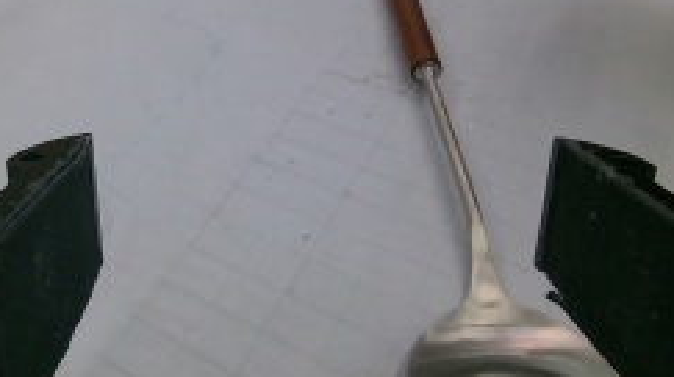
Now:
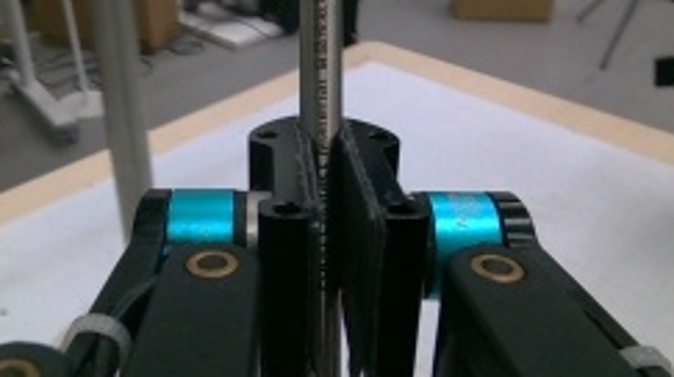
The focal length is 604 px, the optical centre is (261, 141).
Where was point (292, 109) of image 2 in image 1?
out of view
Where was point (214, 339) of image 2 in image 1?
on the gripper
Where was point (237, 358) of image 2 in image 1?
on the gripper
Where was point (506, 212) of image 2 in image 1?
on the gripper
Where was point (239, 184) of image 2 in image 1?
out of view
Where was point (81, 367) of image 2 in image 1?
on the gripper
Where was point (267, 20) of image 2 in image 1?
out of view
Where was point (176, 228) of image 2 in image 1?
on the gripper
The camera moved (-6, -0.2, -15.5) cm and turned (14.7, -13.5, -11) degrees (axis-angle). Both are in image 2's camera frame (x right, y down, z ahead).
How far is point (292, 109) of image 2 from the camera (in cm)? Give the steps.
Same point in image 1: out of view, so can't triangulate
Depth ≈ 65.4 cm
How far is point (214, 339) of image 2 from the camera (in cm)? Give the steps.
Same point in image 1: it moves with the camera, so can't triangulate
Depth ≈ 5.8 cm
